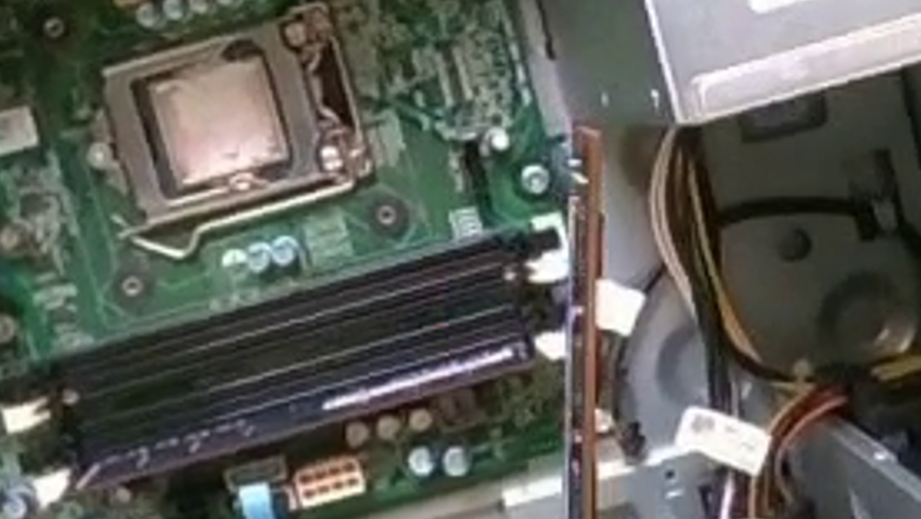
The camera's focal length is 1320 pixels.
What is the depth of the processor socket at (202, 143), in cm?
36.5
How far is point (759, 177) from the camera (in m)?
0.39
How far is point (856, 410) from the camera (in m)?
0.34
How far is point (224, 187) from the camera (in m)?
0.37
